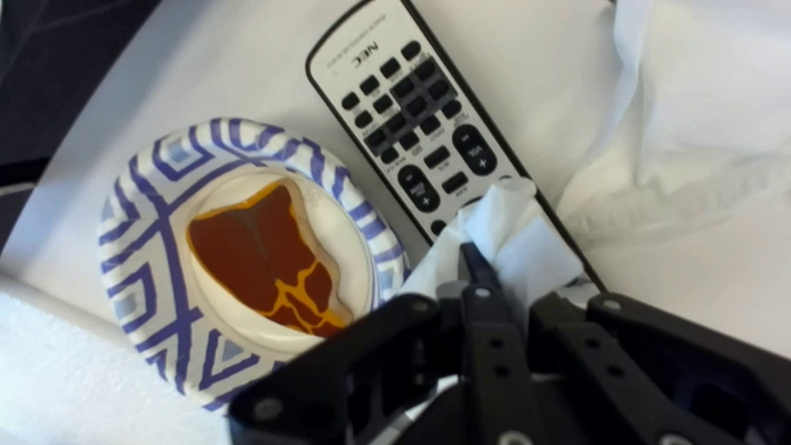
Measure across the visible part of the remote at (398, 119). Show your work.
Physical size ~ 5.0 cm
Endpoints: (359, 147), (460, 76)
Apparent size = sqrt((460 - 359)**2 + (147 - 76)**2) = 123 px
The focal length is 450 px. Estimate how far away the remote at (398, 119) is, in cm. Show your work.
Depth = focal length * physical size / apparent size = 450 * 5.0 / 123 = 18.3 cm
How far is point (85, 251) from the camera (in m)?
0.258
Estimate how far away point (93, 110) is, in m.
0.230
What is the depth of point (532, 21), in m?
0.178
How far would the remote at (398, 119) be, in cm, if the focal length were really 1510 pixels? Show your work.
Depth = focal length * physical size / apparent size = 1510 * 5.0 / 123 = 61.4 cm
